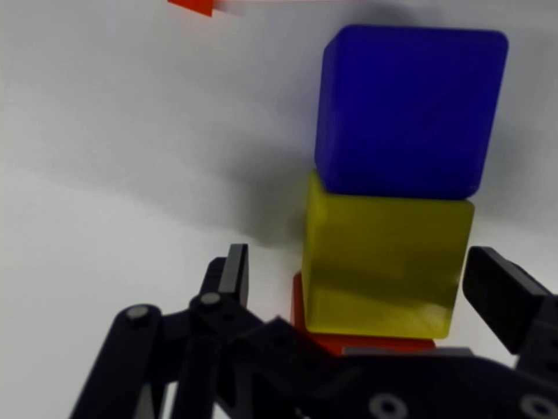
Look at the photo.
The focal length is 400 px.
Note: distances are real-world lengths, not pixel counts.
How long would a straight line from the point at <187, 286> to the point at <342, 199> be? Answer in a sentence.
The Euclidean distance from the point at <187, 286> to the point at <342, 199> measures 3.9 inches.
From the camera's viewpoint, is the point at <392, 391> closer in than the point at <342, 61>? Reply YES or NO.
YES
Tell me how far into the scene the point at <163, 106> sits, measured from the camera. Answer in a sentence.
The depth at the point at <163, 106> is 6.5 inches.
